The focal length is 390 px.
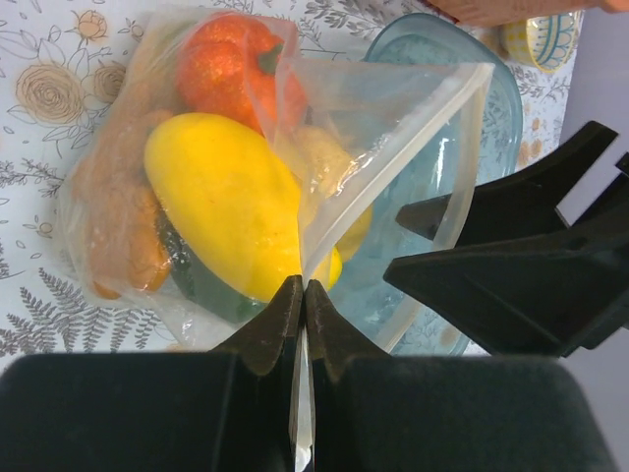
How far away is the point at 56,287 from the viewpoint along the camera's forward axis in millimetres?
286

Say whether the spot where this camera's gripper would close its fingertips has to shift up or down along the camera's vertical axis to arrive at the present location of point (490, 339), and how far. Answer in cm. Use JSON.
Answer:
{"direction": "down", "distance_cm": 2.9}

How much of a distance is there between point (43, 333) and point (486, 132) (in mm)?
561

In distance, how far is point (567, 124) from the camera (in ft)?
2.18

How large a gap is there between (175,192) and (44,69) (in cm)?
15.3

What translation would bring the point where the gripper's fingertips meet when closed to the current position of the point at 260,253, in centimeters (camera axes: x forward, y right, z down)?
(4.5, -2.2, -1.1)

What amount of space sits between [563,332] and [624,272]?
34 millimetres

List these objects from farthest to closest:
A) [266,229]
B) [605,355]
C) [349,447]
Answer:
[605,355] → [266,229] → [349,447]

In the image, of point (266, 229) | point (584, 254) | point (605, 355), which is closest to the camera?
point (584, 254)

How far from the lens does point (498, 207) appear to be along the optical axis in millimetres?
227

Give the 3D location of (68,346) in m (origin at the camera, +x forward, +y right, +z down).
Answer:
(0.298, -0.187, 0.084)

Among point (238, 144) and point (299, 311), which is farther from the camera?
point (238, 144)

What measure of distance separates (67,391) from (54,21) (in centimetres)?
31.1

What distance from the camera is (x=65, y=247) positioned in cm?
28.3

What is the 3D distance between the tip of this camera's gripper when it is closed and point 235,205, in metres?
0.07

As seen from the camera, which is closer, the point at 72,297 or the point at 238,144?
the point at 238,144

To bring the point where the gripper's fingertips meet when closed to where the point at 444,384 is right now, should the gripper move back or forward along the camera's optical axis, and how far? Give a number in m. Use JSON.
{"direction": "back", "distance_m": 0.118}

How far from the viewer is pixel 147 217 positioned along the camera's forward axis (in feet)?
0.68

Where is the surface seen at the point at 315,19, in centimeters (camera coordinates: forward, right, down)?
(35.8, 0.9, -20.6)

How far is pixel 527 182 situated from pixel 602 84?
0.60 m

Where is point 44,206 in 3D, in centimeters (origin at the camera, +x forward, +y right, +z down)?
(27.2, -18.7, -2.3)

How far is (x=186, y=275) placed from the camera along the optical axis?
211mm

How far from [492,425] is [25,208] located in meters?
0.32

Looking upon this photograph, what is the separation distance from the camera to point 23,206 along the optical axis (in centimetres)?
26.5

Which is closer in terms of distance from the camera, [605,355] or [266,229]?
[266,229]

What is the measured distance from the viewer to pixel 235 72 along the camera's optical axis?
209 millimetres

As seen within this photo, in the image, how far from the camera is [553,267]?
0.519 ft
